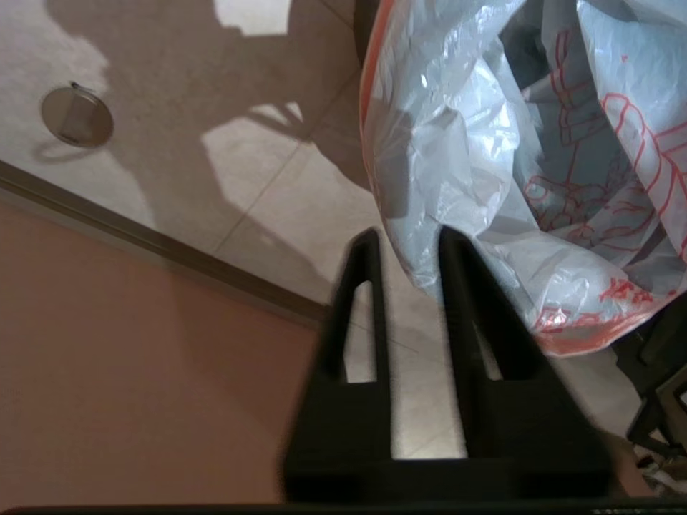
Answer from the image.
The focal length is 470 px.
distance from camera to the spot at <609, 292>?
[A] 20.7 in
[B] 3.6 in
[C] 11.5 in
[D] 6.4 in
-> C
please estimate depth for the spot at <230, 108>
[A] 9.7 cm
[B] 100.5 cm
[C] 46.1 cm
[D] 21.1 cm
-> C
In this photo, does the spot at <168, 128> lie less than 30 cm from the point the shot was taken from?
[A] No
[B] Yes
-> A
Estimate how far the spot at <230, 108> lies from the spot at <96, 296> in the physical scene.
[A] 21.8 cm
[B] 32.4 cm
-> A
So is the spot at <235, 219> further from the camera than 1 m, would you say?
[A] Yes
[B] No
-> B
